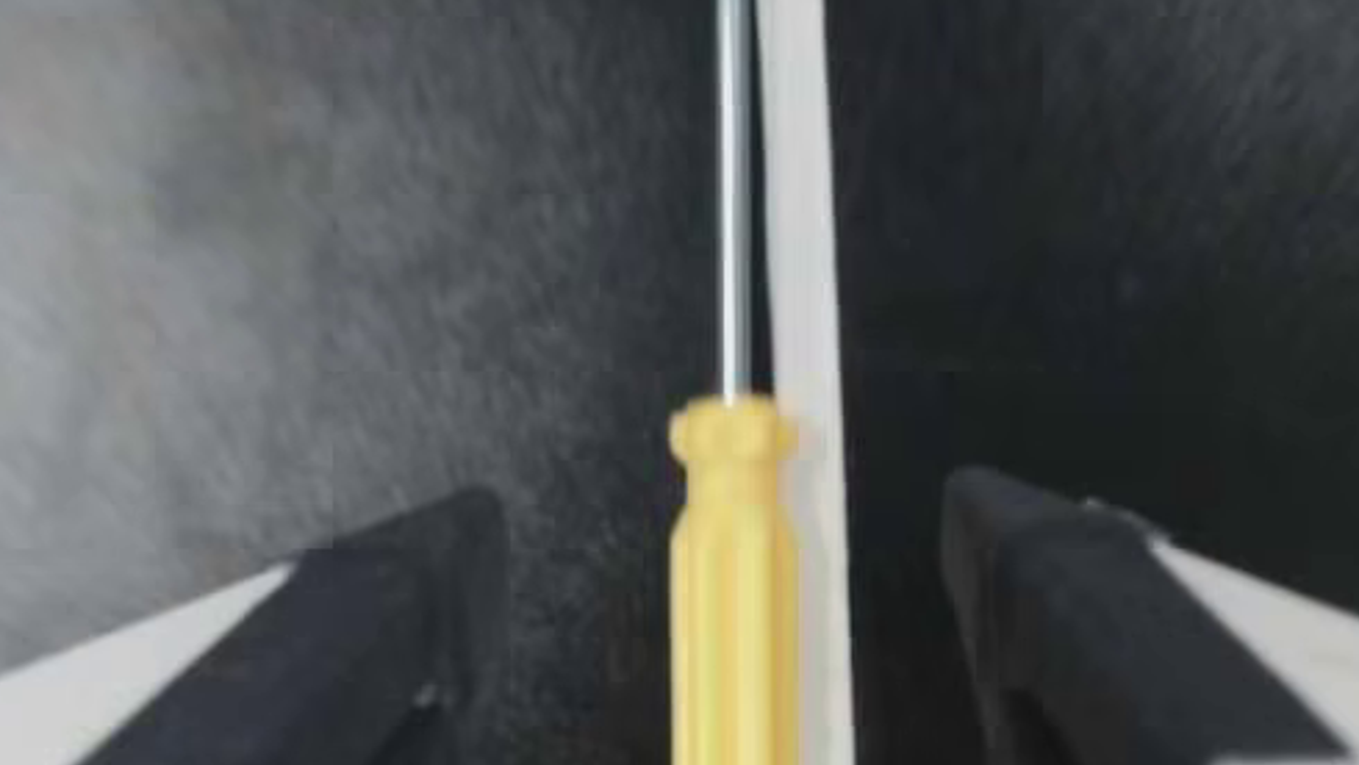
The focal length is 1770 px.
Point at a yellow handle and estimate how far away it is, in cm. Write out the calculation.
Location: (733, 558)
Opposite edges: (673, 647), (798, 646)
Apparent size = √((798 - 673)² + (647 - 646)²) = 125 px
Physical size ≈ 1.7 cm
Distance = focal length × physical size / apparent size = 1770 × 1.7 / 125 = 24.1 cm
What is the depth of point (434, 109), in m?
0.256
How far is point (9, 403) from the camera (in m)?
0.259
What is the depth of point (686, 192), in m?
0.254
